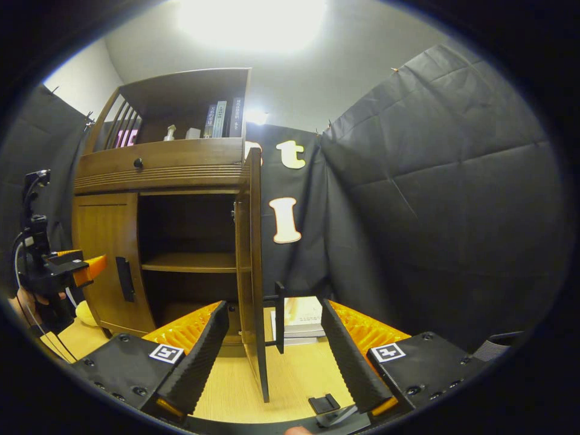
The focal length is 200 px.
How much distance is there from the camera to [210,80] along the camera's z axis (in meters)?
0.542

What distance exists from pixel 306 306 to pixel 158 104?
1.239m

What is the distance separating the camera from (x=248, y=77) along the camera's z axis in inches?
20.92

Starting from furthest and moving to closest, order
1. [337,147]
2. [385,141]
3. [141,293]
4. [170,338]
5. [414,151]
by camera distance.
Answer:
[337,147]
[385,141]
[414,151]
[141,293]
[170,338]

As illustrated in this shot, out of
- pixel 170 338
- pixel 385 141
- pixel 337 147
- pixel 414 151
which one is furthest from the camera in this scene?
pixel 337 147

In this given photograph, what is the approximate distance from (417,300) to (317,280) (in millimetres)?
734

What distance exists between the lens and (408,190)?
617 mm

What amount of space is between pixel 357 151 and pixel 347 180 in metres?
0.197

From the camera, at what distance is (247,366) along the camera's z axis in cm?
44.1

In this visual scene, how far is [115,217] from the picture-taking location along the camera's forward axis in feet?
1.202

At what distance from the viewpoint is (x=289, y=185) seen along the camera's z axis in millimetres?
1281

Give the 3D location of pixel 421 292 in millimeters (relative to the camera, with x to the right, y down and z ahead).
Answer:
(497, 309, 551)

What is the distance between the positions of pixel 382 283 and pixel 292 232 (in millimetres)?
653

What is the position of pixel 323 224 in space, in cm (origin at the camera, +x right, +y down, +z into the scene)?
(22.3, 5.2, 127.2)

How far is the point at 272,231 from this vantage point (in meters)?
1.186

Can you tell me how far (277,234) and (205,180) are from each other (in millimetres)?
799

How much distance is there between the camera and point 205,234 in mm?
774

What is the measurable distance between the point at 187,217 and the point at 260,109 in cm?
120.4

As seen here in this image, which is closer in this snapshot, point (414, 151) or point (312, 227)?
point (414, 151)

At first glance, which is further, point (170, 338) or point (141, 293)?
point (141, 293)

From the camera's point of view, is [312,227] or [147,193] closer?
[147,193]

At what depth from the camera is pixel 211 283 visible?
80.7 cm

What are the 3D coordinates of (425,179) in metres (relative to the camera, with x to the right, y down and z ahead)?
(0.461, -0.148, 0.530)
